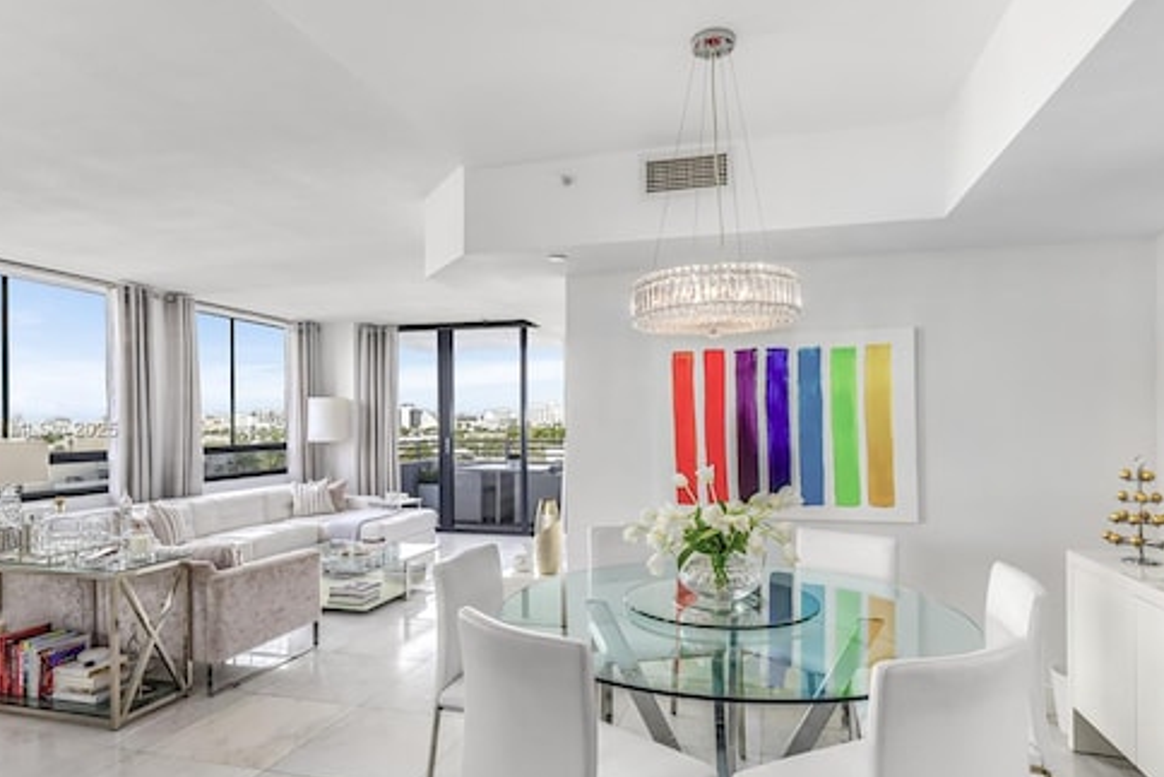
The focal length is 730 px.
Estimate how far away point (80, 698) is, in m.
3.307
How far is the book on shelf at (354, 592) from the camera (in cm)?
523.0
